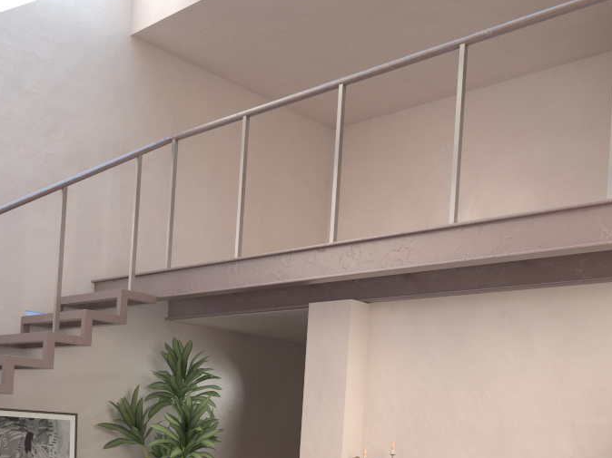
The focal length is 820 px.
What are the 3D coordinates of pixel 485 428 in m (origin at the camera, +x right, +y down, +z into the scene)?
(1.05, 1.14, 4.68)

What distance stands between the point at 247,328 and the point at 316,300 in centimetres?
157

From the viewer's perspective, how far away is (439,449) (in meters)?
4.88

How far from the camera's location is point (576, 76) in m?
6.99

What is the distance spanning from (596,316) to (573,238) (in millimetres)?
779

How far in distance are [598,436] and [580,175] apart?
119 inches

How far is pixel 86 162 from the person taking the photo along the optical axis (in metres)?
6.94

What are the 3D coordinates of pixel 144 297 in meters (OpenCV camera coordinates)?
(-1.14, 0.49, 6.02)

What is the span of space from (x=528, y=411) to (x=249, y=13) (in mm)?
3855

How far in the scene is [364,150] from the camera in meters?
8.57

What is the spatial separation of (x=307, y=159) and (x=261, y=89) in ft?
2.76

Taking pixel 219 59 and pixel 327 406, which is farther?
pixel 219 59

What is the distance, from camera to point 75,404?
21.3ft

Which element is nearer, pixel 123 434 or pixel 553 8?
pixel 553 8

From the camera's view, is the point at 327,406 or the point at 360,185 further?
the point at 360,185

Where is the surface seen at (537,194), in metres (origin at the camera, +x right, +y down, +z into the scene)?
(1.91, -0.29, 6.97)

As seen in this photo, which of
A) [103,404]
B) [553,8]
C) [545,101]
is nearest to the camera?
[553,8]

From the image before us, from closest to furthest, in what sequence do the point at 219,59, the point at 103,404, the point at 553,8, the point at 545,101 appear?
the point at 553,8 → the point at 103,404 → the point at 545,101 → the point at 219,59

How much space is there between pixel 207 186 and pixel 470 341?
11.6ft

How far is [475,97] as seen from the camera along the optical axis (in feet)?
25.3

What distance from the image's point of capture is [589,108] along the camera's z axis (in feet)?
22.4

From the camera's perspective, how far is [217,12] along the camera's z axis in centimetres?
690

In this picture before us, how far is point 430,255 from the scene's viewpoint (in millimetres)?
4380
